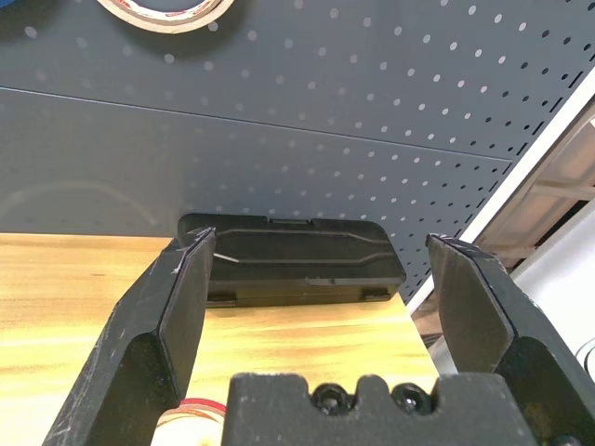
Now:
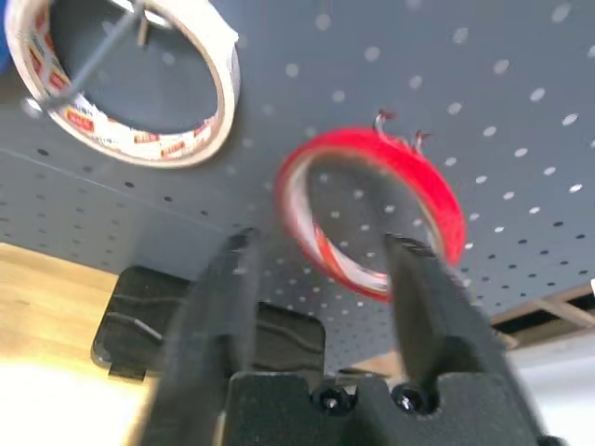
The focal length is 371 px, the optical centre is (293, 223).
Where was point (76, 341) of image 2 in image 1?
hidden
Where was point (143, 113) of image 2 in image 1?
out of view
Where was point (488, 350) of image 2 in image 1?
on the gripper
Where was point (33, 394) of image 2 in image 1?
hidden
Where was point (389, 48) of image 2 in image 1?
out of view
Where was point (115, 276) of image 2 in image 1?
[173, 238]
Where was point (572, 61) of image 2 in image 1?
out of view
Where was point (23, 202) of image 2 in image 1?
[76, 162]
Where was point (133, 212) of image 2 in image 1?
[177, 134]
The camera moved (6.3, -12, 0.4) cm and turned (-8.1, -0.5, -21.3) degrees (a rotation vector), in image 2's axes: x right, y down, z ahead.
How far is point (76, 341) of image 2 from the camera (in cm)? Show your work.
Match in image 1: hidden, so can't triangulate
Depth ~ 29.2 cm
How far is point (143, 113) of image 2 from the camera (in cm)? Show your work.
Match in image 1: out of view, so can't triangulate
Depth ~ 18.1 cm
